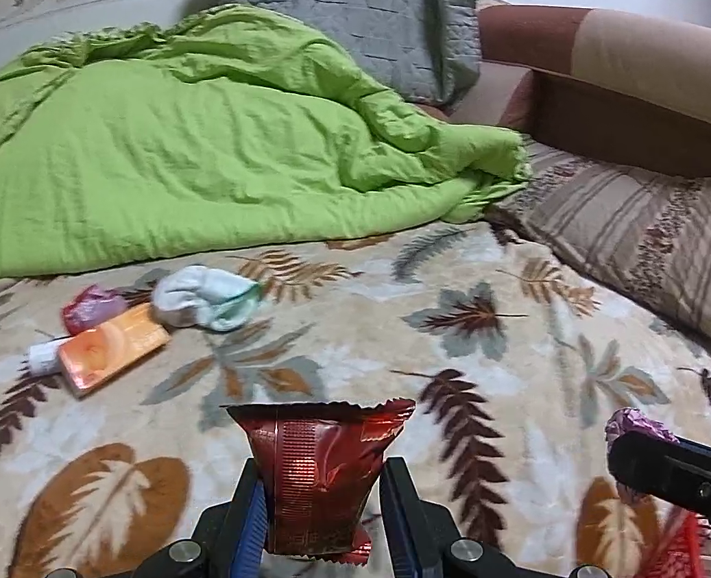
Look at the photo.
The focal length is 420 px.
Query: distance camera the bed blanket near x=302, y=344
In mm, please.
Result: Roughly 384 mm.
Query: distance camera the point at x=332, y=260
In mm, please.
Result: Roughly 549 mm.
Query: distance camera the point at x=113, y=488
In mm, please.
Result: Roughly 221 mm.
Query: distance camera the point at x=157, y=561
In mm, please.
Result: Roughly 63 mm.
Query: distance camera the point at x=235, y=88
In mm, please.
Result: Roughly 695 mm.
Query: distance camera the point at x=87, y=282
In mm, please.
Result: Roughly 480 mm.
Query: depth of the point at x=282, y=235
In mm, please.
Result: Roughly 590 mm.
Query: I want to know how far the point at x=81, y=467 is from the camera. In mm, please.
Result: Roughly 232 mm.
